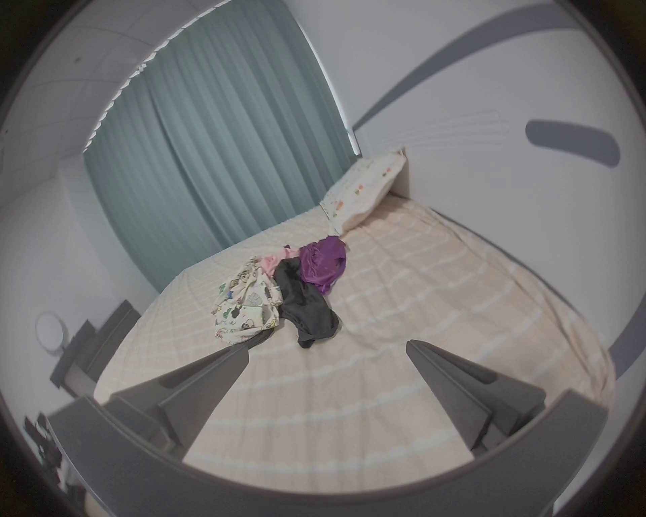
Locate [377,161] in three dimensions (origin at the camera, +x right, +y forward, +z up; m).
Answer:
(0.227, 0.641, 0.401)

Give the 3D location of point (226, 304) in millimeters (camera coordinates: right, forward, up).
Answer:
(-319, 525, -150)

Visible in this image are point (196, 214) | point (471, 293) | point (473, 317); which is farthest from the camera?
point (196, 214)

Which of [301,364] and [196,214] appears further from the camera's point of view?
[196,214]

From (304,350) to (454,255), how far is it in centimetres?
41.2

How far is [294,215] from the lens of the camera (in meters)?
1.706

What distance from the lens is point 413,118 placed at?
1.306 feet

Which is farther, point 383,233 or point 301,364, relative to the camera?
point 383,233

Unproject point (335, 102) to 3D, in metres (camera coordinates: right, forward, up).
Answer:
(0.115, 1.173, 1.329)

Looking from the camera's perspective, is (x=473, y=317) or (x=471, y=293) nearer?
(x=473, y=317)

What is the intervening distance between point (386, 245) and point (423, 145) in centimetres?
33.4

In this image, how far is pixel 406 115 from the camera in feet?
1.386

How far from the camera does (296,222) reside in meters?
1.142

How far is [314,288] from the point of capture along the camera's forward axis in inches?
17.81

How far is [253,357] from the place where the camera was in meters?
0.360

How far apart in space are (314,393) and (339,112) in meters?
1.781

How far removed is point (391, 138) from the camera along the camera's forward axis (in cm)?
59.8

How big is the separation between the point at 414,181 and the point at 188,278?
5.306 ft

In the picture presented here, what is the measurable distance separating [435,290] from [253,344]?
0.433 m

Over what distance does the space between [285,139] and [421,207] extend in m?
1.345

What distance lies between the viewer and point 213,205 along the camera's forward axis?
158.3 cm

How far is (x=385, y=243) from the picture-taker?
0.534 meters

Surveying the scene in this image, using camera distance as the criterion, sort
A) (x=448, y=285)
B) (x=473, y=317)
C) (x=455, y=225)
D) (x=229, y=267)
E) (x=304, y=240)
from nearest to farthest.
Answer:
(x=473, y=317) < (x=448, y=285) < (x=455, y=225) < (x=304, y=240) < (x=229, y=267)
